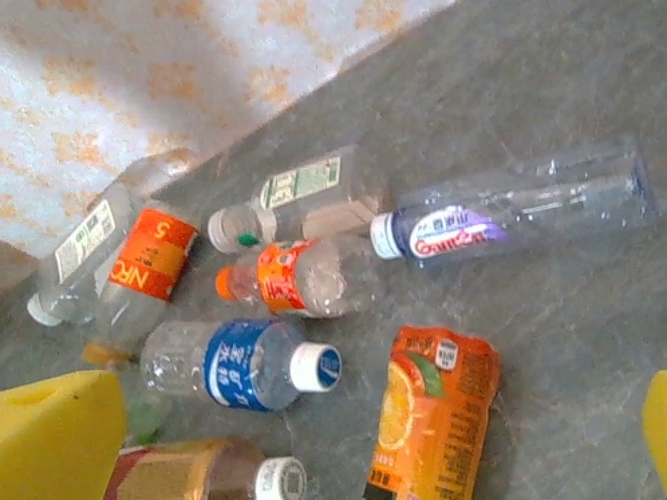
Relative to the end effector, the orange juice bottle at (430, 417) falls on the right.
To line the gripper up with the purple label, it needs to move 4.6 cm right.
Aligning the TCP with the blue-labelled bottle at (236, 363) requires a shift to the left.
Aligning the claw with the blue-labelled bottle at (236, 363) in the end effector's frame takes 9.7 cm left and 17.9 cm down.
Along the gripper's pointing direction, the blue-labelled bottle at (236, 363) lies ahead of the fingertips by 19.6 cm.
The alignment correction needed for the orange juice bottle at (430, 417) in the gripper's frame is 2.5 cm right and 14.9 cm down.
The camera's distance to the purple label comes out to 33.2 cm.
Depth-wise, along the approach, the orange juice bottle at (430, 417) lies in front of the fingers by 12.6 cm.
